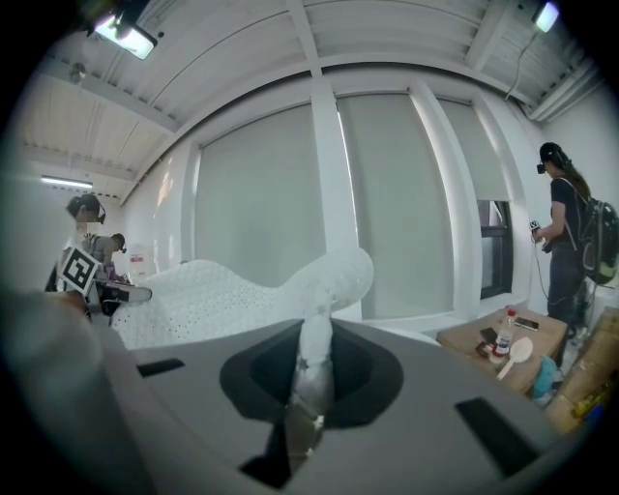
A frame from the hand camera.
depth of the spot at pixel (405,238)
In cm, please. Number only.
101

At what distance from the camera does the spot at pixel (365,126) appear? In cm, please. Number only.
106

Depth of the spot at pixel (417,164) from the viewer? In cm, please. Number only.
97

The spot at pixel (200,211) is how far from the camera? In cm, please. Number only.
147

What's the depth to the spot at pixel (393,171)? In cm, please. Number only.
102

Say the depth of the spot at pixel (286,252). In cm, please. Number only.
119

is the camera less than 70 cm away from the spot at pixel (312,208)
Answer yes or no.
no

